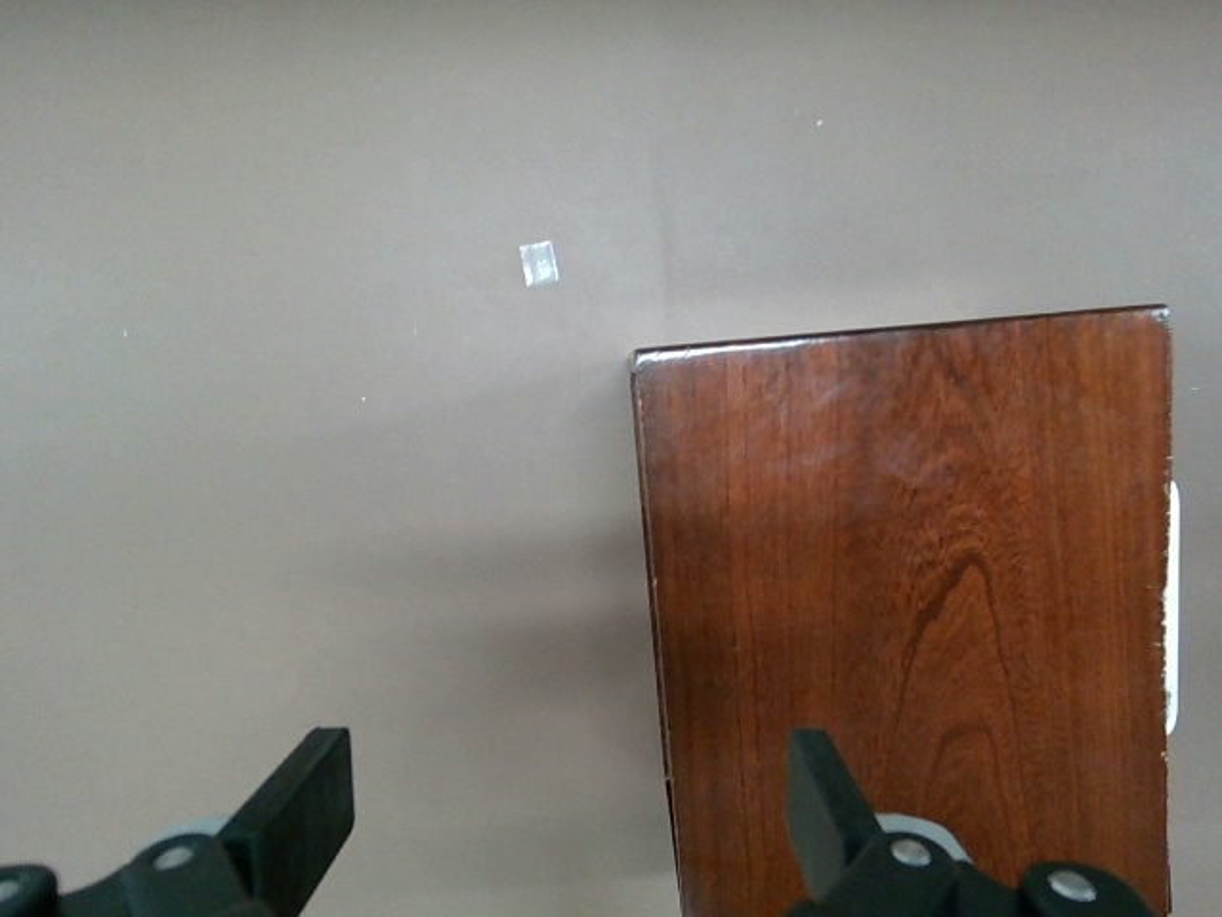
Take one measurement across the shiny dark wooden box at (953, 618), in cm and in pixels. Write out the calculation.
Actual size: about 26.4 cm
Edge pixels: (653, 630), (1176, 610)
Size in the image = sqrt((1176 - 653)^2 + (630 - 610)^2) = 523 px
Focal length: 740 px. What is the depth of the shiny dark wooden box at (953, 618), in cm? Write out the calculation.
Distance from the camera = focal length * actual size / size in the image = 740 * 26.4 / 523 = 37.4 cm
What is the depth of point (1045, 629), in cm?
37.0
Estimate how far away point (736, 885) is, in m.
0.386
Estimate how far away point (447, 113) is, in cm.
53.4
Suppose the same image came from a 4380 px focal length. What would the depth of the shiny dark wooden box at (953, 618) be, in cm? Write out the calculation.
Distance from the camera = focal length * actual size / size in the image = 4380 * 26.4 / 523 = 221.1 cm
